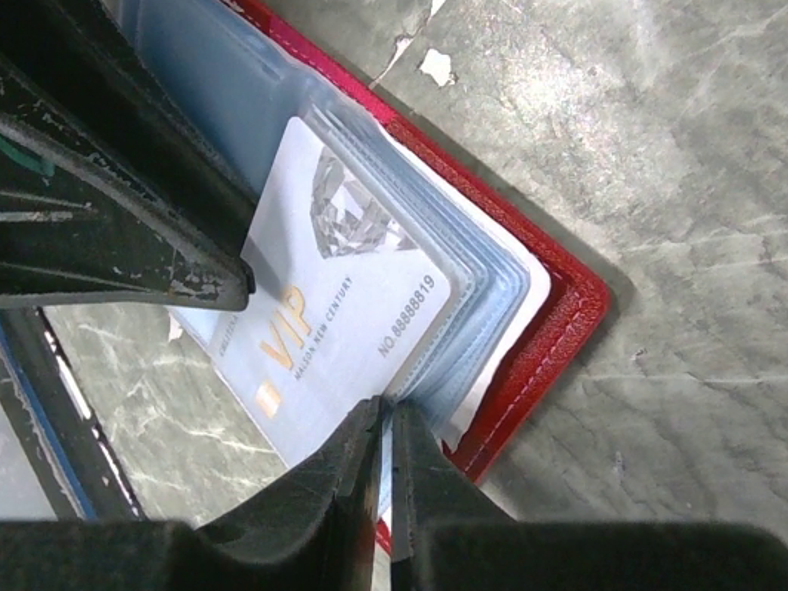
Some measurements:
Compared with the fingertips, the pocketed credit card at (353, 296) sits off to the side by 0.7 centimeters to the left.
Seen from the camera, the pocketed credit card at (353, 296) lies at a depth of 14.6 centimeters.
